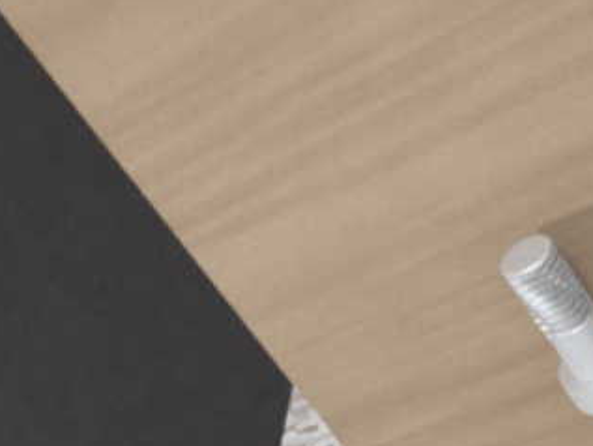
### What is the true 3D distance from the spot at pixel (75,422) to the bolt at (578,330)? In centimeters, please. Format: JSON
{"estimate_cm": 57.1}

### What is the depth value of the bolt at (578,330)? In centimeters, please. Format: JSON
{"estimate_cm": 15.8}

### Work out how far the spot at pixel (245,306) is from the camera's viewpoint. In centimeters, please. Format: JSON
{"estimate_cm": 18.3}

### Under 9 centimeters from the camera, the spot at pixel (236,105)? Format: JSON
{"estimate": false}

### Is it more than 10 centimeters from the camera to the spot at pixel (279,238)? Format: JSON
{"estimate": true}

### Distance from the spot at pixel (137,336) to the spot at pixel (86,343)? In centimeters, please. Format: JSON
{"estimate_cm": 7.1}

